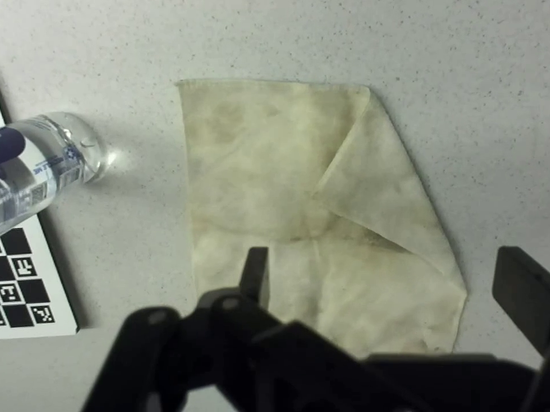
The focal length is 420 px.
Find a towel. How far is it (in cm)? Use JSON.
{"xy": [305, 189], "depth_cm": 40.3}
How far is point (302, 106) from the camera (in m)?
0.37
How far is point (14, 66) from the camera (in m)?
0.38
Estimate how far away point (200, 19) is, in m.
0.35
